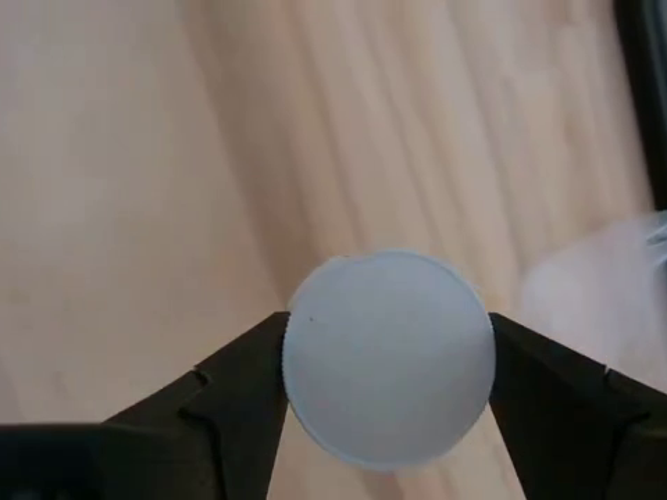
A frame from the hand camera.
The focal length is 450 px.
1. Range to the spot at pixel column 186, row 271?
approx. 8.1 inches
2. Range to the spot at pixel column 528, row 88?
approx. 10.9 inches
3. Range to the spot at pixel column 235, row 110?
approx. 8.3 inches
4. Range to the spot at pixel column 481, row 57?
approx. 10.3 inches
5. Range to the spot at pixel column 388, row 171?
approx. 9.5 inches
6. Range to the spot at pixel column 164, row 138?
approx. 7.9 inches
